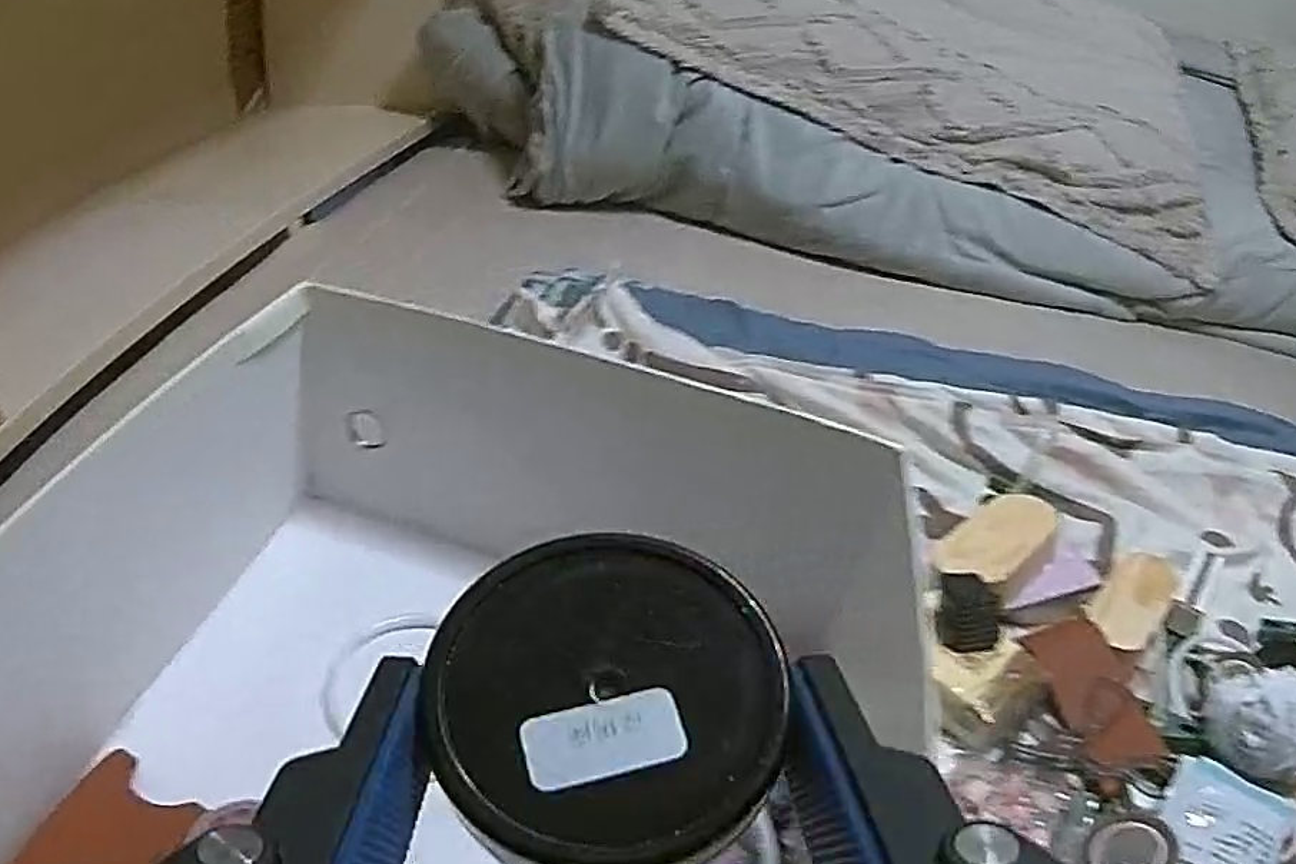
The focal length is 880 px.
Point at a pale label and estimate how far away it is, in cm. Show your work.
Position in the image: (607, 717)
Edge pixels: (525, 759), (679, 721)
Size in the image = sqrt((679 - 525)**2 + (759 - 721)**2) = 159 px
Physical size ~ 1.9 cm
Depth = focal length * physical size / size in the image = 880 * 1.9 / 159 = 10.5 cm
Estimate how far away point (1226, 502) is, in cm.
46.8
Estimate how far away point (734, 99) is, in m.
0.752
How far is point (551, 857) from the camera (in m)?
0.094
